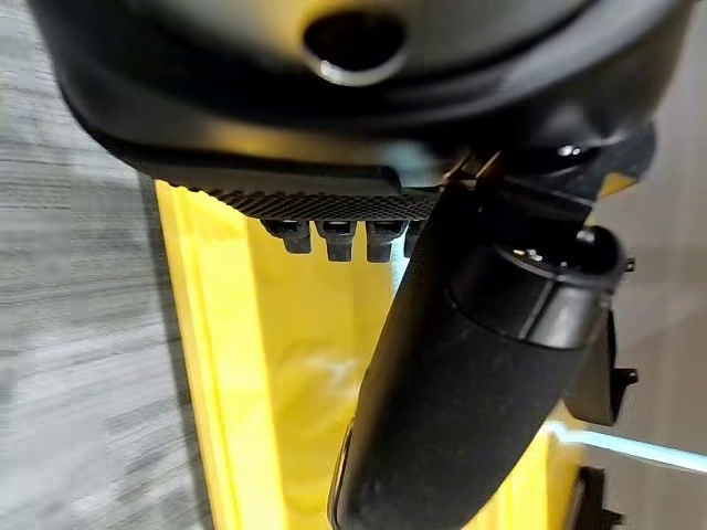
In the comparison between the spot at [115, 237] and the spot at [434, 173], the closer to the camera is the spot at [434, 173].
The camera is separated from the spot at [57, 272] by 47.6 centimeters.
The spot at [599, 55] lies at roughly 4.1 centimeters from the camera.
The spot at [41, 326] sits 46.3 centimeters from the camera.
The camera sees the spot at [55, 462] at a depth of 48.0 centimeters.
